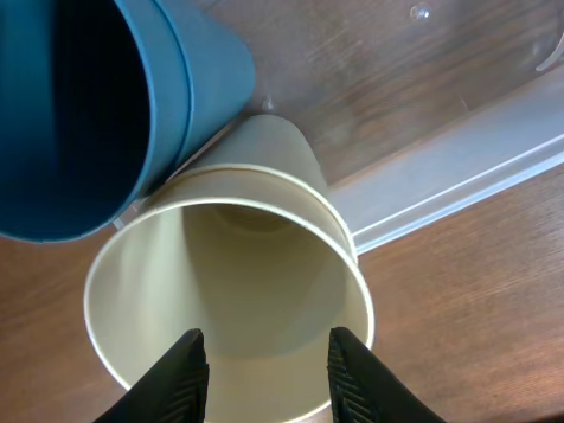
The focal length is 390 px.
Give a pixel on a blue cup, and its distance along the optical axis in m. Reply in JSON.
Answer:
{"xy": [34, 106], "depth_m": 0.152}

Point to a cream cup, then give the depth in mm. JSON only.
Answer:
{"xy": [229, 282], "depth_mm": 199}

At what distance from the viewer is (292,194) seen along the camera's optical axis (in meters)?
0.122

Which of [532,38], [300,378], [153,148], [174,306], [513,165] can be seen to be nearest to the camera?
[153,148]

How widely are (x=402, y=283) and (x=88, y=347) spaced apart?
0.332 meters

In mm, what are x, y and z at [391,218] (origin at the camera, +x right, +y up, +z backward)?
(62, -4, -221)

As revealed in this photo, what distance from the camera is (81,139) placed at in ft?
0.539

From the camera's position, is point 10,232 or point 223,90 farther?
point 223,90

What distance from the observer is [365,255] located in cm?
32.8

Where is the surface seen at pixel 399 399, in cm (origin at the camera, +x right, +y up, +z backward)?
(1.8, -3.0, -6.1)

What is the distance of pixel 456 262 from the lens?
319 mm

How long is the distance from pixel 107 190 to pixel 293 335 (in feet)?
0.315

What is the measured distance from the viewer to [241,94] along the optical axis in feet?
0.763

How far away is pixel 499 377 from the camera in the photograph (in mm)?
352

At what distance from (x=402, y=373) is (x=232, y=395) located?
0.267 meters

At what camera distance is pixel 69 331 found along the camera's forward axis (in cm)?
40.2

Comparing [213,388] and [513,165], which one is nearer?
[213,388]

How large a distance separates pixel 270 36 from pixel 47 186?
7.63 inches

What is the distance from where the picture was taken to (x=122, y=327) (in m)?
0.137
